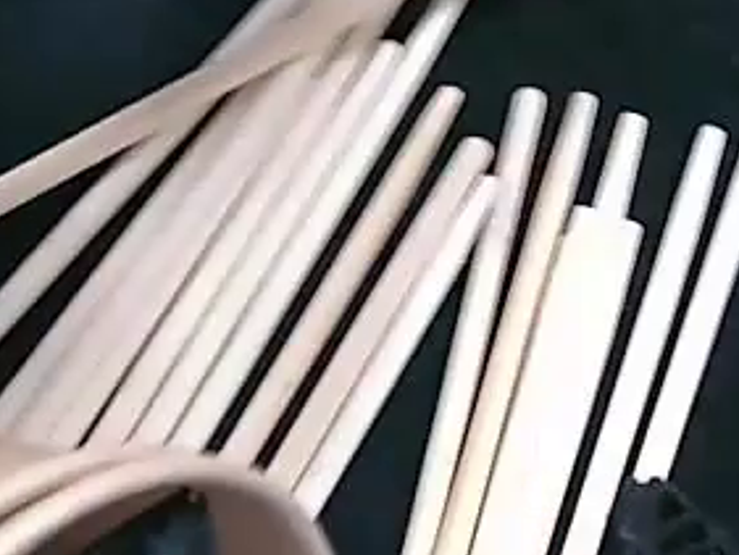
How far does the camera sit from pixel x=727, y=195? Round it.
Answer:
9 inches.
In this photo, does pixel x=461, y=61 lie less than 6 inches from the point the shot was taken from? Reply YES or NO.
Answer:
NO.
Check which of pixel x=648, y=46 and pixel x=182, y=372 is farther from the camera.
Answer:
Pixel x=648, y=46.
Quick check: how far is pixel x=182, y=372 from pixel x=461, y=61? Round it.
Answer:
3 inches.
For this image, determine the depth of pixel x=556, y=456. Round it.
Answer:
8 inches.
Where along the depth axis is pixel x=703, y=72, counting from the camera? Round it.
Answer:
10 inches.
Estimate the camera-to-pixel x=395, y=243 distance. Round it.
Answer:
9 inches.
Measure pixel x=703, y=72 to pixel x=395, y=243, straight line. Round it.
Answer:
3 inches.
